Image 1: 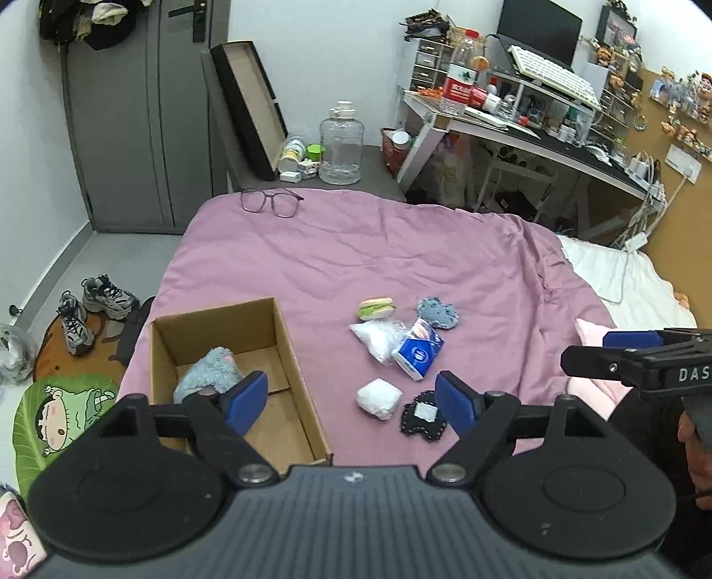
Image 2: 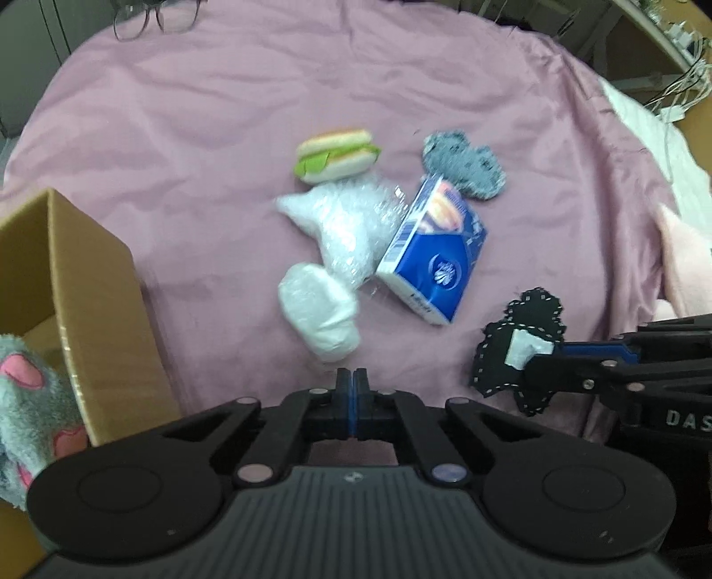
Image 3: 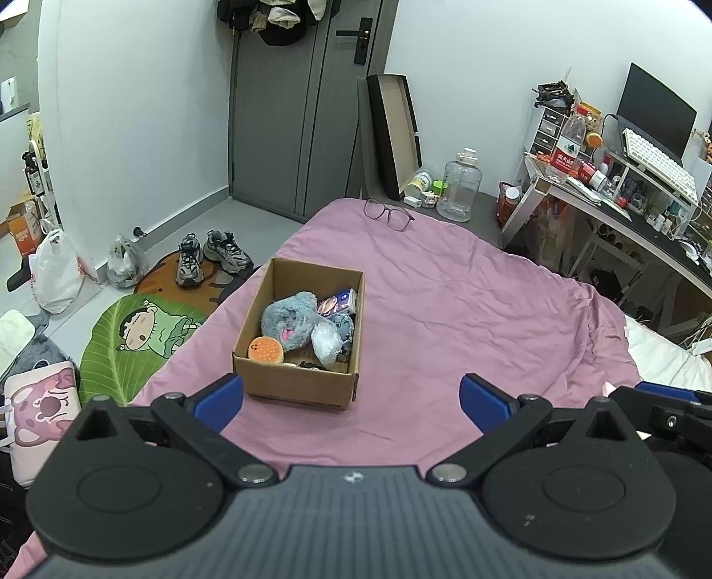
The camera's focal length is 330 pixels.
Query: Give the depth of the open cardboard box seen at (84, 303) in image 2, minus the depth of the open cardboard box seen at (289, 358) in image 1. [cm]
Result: -25.2 cm
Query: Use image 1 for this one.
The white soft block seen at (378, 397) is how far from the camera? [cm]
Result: 38.3 cm
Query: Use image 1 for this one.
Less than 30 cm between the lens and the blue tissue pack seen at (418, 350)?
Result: Nope
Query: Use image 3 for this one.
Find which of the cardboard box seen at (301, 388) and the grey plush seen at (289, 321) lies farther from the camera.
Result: The grey plush
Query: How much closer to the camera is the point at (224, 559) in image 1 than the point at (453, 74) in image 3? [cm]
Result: 97.5 cm
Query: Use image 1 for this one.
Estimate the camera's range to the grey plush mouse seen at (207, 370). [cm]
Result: 32.6 cm
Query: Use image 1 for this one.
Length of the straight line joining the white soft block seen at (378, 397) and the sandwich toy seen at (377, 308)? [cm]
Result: 13.6 cm
